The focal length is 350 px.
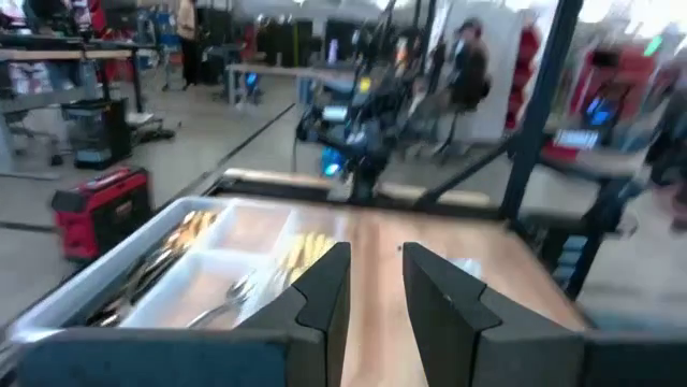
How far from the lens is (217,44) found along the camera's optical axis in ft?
17.078

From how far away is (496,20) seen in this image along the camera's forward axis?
3786 millimetres

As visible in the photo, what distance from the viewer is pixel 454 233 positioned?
0.782m

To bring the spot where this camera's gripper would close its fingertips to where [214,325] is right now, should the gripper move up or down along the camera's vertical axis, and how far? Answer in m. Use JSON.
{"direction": "down", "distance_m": 0.153}

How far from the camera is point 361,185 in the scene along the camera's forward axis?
0.883m

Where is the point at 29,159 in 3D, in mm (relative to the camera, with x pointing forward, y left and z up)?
(3077, 2834, 330)

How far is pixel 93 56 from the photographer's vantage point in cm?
303.1

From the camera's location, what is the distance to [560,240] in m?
0.813

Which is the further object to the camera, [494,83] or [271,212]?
[494,83]

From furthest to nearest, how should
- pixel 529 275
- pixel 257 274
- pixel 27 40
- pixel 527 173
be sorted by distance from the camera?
pixel 27 40
pixel 527 173
pixel 529 275
pixel 257 274

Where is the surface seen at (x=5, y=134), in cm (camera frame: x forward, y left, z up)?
(284.5, 281.1, 50.9)

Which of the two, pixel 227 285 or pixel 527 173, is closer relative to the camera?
pixel 227 285

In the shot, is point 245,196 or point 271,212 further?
point 245,196

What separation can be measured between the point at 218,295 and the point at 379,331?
24.2 cm

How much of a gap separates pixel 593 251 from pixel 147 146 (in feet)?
12.808

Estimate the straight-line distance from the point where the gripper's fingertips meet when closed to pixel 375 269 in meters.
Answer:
0.526

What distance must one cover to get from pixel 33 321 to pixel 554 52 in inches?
35.31

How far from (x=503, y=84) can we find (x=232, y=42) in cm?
380.4

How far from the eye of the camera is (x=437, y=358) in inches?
3.05

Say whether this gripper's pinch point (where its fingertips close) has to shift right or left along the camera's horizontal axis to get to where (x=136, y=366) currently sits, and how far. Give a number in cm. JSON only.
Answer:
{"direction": "left", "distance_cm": 3.1}

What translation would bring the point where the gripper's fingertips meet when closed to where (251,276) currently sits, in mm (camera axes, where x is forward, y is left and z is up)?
(422, 155, -103)

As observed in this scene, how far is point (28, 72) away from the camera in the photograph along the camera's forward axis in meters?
2.961

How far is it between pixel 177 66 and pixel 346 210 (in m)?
5.596

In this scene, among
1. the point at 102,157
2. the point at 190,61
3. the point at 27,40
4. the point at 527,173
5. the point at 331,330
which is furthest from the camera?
the point at 190,61

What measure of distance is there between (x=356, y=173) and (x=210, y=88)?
5.416m

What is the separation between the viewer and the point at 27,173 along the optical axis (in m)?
2.830

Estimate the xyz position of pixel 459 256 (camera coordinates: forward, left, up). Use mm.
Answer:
(695, -228, -120)
